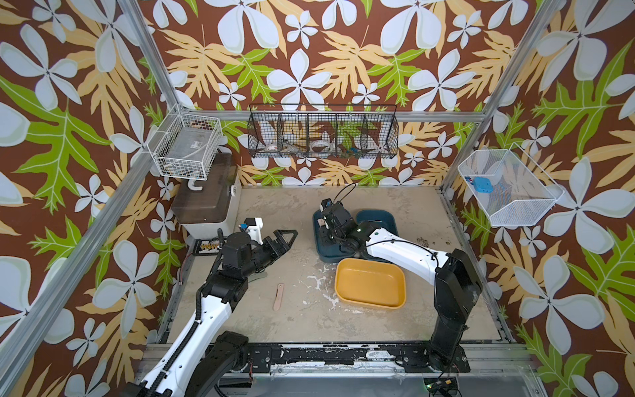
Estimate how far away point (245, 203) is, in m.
1.166
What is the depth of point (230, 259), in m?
0.562
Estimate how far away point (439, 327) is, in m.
0.588
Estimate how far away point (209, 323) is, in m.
0.484
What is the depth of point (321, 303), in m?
0.871
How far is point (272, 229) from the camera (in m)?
1.066
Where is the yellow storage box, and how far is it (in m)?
(378, 284), 0.899 m
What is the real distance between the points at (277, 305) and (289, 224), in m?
0.363
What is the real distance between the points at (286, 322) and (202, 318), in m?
0.399
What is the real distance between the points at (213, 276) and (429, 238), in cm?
87.1
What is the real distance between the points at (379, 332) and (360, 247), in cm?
38.6
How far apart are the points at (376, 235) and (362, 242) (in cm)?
3.9
